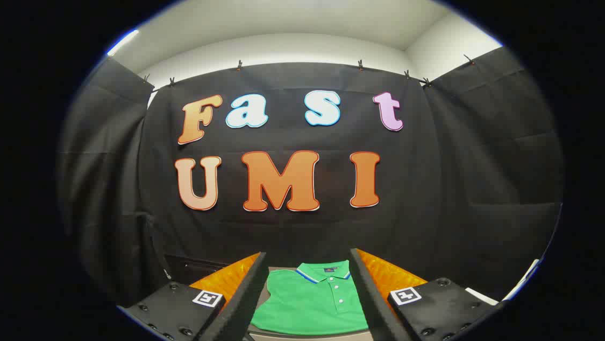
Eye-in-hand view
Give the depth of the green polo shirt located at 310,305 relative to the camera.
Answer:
27.2 cm or so.
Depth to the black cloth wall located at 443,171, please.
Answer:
Its depth is about 82.4 cm.
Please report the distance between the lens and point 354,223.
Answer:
Point 354,223 sits about 80.8 cm away.
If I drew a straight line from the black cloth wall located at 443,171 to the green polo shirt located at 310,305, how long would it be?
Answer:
I'd say 109.8 cm.
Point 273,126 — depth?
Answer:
Close to 83.2 cm.
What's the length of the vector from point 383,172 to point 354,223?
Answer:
Looks like 33.7 cm.
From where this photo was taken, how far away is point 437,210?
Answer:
81.5 cm, roughly.
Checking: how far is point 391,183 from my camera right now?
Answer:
Approximately 83.1 cm.
